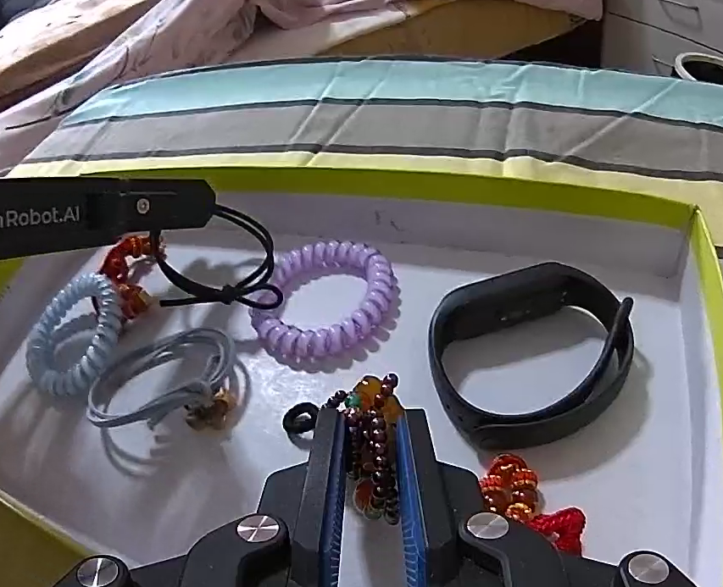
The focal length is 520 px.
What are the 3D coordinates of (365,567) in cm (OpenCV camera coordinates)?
(0.1, 7.2, 12.4)

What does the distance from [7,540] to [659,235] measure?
25.6 cm

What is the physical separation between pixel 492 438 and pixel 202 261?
14.2 centimetres

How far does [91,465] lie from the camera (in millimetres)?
155

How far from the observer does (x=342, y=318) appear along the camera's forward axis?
0.18 m

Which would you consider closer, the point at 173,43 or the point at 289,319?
the point at 289,319

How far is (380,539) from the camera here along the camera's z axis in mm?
129

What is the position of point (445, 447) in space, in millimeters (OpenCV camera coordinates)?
(24, 44, 144)

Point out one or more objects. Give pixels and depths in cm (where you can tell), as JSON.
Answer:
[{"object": "purple spiral hair tie", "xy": [324, 304]}, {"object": "small black ring", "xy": [300, 420]}, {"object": "black wristband", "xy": [531, 355], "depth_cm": 16.1}, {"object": "dark red beaded bracelet", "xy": [375, 448]}, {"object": "light blue spiral hair tie", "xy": [74, 338]}, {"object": "grey cord tie", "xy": [167, 389]}]

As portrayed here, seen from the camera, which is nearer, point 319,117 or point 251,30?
point 319,117

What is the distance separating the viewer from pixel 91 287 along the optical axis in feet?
0.64

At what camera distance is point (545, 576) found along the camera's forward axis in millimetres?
62

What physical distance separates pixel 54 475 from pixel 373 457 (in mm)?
120

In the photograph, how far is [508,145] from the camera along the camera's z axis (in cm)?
24.5

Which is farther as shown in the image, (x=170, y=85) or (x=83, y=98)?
(x=83, y=98)

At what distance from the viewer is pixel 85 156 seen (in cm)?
32.3

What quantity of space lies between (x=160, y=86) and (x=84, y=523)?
0.34m

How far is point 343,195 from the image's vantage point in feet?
0.66
